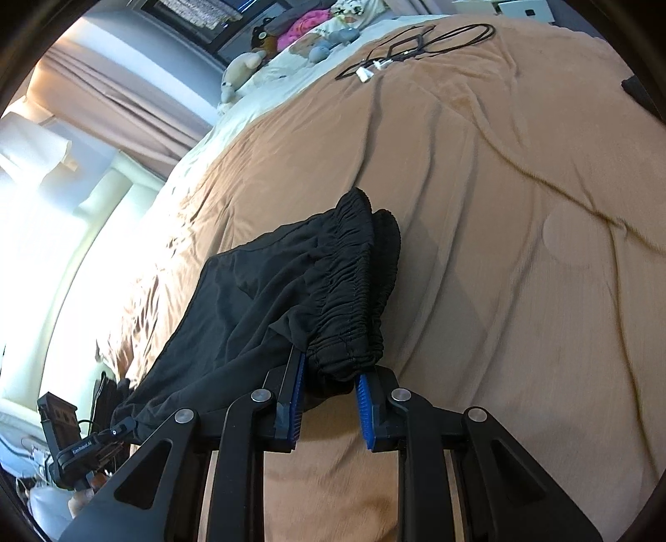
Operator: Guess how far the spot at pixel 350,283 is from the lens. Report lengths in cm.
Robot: Maybe 12.3 centimeters.
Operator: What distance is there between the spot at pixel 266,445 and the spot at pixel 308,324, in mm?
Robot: They're about 62 millimeters apart.
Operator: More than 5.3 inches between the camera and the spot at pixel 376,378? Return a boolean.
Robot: false
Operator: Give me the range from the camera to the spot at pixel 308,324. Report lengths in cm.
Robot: About 11.6 centimeters from the camera.
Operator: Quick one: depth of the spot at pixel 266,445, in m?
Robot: The camera is 0.061 meters from the spot at pixel 266,445.
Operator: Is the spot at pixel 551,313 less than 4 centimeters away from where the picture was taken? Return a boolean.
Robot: false
